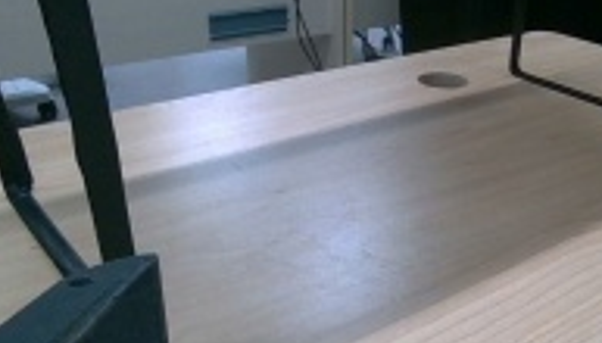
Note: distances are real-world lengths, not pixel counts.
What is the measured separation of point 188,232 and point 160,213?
35 mm

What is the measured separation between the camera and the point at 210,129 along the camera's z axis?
60.8cm

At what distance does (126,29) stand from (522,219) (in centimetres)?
143.5

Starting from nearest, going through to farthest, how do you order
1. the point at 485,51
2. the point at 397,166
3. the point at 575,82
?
the point at 397,166
the point at 575,82
the point at 485,51

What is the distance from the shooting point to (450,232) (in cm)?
42.8

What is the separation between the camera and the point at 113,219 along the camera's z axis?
29.3cm

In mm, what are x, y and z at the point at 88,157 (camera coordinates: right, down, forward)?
(-81, -5, 282)

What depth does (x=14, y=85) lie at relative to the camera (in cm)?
189.5

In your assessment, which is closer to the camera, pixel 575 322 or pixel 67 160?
pixel 575 322

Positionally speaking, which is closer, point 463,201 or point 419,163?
point 463,201

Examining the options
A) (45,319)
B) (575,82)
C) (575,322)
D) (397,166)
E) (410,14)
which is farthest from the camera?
(410,14)

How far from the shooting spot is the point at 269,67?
2090 mm

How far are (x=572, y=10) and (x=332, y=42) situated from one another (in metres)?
0.732

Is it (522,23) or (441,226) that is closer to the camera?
(441,226)

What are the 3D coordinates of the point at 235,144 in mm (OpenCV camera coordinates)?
(-51, -20, 573)

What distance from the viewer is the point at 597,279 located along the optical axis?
0.371m

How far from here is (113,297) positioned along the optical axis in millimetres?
82

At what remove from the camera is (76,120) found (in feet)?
0.910

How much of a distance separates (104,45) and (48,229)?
4.412 ft

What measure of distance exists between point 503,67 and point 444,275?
0.446 metres

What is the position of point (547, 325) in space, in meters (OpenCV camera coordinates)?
(0.128, 0.080, 0.334)

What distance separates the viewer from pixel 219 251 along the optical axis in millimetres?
420

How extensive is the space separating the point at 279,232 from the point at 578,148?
0.276 metres
